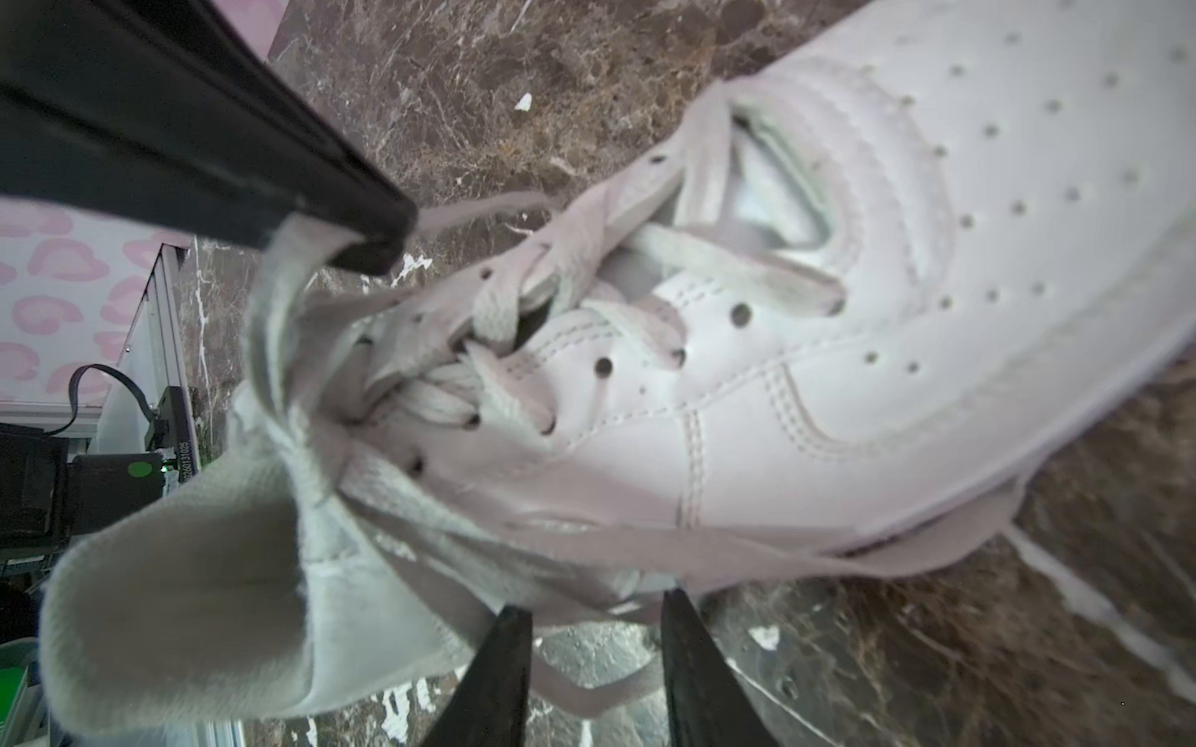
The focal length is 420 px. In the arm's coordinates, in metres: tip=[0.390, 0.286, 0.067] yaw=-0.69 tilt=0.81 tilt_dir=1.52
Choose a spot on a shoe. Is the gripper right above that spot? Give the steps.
Shoe: at (770, 371)
Going straight down, the gripper lands at: (592, 614)
Gap right in the image ≈ 0.041 m
Gap up in the image ≈ 0.047 m
Image right, in the arm's axes = (cos(yaw), sin(yaw)) = (cos(-0.69), sin(-0.69)) = (0.771, -0.637)
Image up, in the arm's axes = (-sin(yaw), cos(yaw)) = (0.637, 0.771)
Move = gap right * image right + gap up * image up = 0.041 * (0.771, -0.637) + 0.047 * (0.637, 0.771) = (0.062, 0.010) m
New position = tip + move = (0.390, 0.286) + (0.062, 0.010) = (0.452, 0.296) m
Length of the move = sqrt(0.062^2 + 0.010^2) = 0.063 m
Lined up (within 0.02 m)? 0.063 >= 0.02, so no
